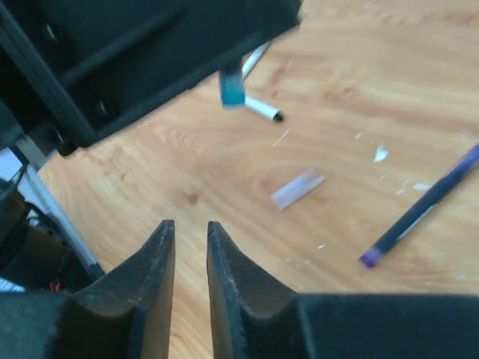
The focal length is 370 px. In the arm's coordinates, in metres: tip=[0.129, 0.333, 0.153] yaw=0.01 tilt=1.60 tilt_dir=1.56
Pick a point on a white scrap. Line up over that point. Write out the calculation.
White scrap: pixel (307, 180)
Spot straight below the gripper: (301, 339)
Gap right in the image ≈ 0.030 m
Gap up in the image ≈ 0.122 m
Image right, in the arm's axes = (cos(yaw), sin(yaw)) = (cos(0.01), sin(0.01)) = (1.000, 0.010)
Image up, in the arm's axes = (-sin(yaw), cos(yaw)) = (-0.010, 1.000)
Move = gap right × image right + gap up × image up = 0.030 × (1.000, 0.010) + 0.122 × (-0.010, 1.000) = (0.029, 0.122) m
New position = tip + move = (0.129, 0.333) + (0.029, 0.122) = (0.158, 0.455) m
Length of the move = √(0.029² + 0.122²) = 0.125 m
Lined up to begin with (within 0.02 m)? 0.125 ≥ 0.02, so no
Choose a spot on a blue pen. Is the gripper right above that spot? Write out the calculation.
Blue pen: pixel (421, 209)
Spot straight below the gripper: (301, 339)
Gap right in the image ≈ 0.096 m
Gap up in the image ≈ 0.062 m
Image right, in the arm's axes = (cos(yaw), sin(yaw)) = (cos(0.01), sin(0.01)) = (1.000, 0.010)
Image up, in the arm's axes = (-sin(yaw), cos(yaw)) = (-0.010, 1.000)
Move = gap right × image right + gap up × image up = 0.096 × (1.000, 0.010) + 0.062 × (-0.010, 1.000) = (0.095, 0.063) m
New position = tip + move = (0.129, 0.333) + (0.095, 0.063) = (0.224, 0.396) m
Length of the move = √(0.095² + 0.063²) = 0.114 m
Lined up (within 0.02 m)? 0.114 ≥ 0.02, so no
